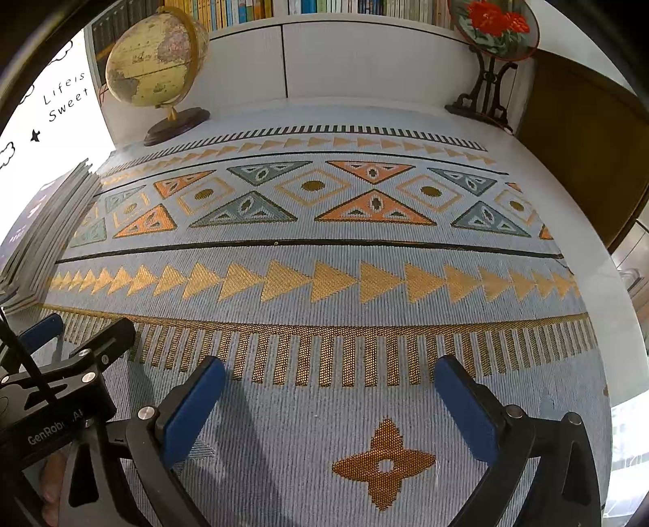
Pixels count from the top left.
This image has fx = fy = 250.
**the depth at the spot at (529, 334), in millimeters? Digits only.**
115

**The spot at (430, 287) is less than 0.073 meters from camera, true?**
nope

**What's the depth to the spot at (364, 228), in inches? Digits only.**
6.4

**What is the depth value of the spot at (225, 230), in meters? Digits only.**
0.165

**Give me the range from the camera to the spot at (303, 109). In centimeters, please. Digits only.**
32.1

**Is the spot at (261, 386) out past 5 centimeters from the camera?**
yep

